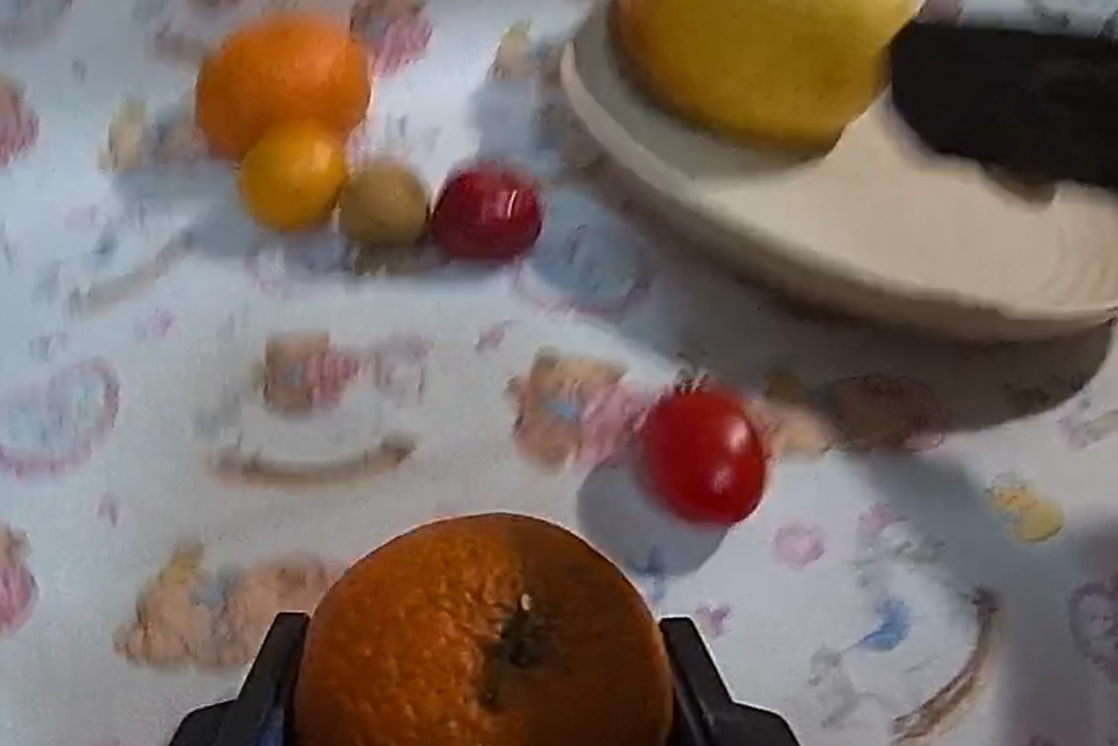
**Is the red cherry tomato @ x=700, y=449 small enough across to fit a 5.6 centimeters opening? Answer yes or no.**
Yes

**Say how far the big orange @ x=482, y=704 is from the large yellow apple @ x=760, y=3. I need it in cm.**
18.8 centimeters

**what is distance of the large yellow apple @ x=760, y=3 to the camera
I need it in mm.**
188 millimeters

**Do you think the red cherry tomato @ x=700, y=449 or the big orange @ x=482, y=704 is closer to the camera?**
The big orange

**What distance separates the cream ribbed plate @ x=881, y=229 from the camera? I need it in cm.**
20.6 centimeters

